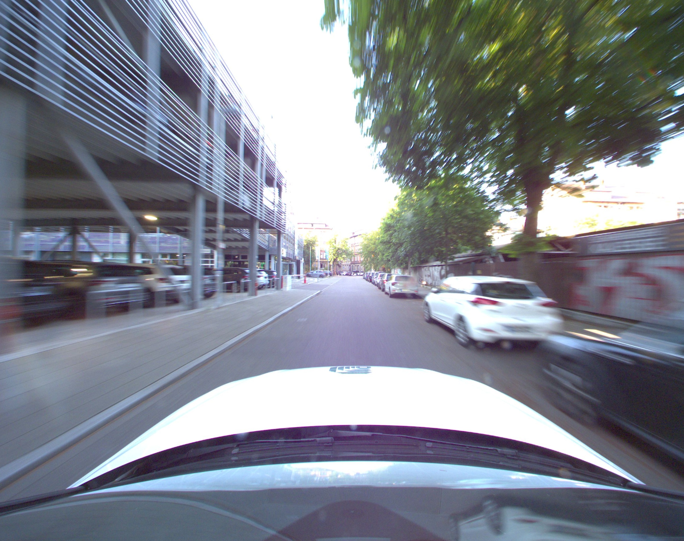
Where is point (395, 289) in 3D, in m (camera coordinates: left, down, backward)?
(-2.89, 1.22, -15.25)

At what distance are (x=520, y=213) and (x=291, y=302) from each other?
9.80 m

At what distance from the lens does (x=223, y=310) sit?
8.41 metres

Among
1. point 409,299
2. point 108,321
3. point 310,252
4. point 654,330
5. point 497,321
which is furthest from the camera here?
point 310,252

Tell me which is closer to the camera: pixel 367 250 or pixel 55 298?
pixel 55 298

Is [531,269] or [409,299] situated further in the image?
[409,299]

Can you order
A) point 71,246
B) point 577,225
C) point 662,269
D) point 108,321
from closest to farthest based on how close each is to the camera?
1. point 662,269
2. point 108,321
3. point 71,246
4. point 577,225

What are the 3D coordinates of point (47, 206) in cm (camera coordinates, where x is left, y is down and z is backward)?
(1727, -357, -1477)

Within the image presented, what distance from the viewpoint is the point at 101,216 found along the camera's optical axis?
1920 cm

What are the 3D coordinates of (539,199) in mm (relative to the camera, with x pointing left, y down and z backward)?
(-6626, -2353, -8812)

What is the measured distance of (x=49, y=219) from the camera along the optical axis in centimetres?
1976

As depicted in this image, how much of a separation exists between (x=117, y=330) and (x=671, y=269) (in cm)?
1195

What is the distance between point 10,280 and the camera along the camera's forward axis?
4.07 m

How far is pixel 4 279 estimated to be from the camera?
400 cm

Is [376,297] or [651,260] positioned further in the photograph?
[376,297]

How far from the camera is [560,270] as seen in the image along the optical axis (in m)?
8.45

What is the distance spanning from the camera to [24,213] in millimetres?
18252

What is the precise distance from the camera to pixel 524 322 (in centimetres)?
480

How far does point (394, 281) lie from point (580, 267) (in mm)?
8798

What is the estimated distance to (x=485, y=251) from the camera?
602 inches

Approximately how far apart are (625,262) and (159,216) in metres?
24.7

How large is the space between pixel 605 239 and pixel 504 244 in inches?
119

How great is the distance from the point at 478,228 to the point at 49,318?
18689 mm
